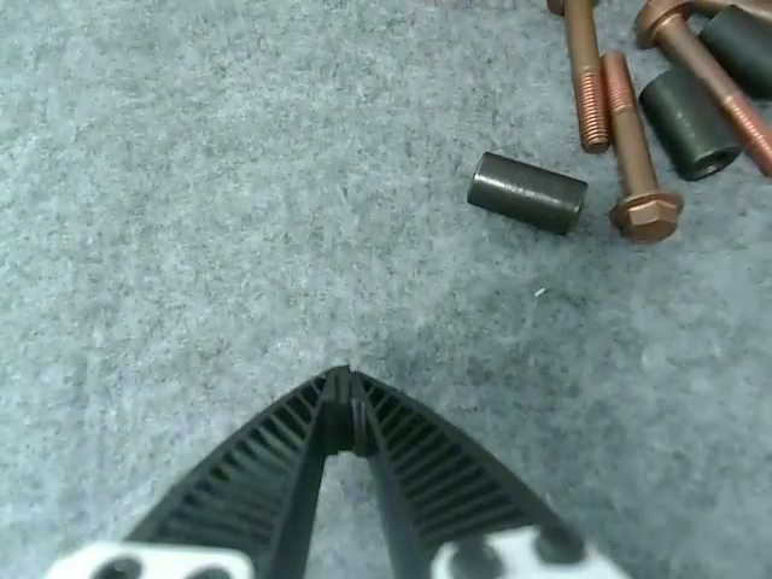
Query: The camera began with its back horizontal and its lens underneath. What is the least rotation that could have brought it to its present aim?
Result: 22°
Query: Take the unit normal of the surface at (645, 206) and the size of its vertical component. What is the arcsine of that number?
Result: 76°
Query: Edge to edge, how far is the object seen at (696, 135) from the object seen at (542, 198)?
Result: 0.03 metres
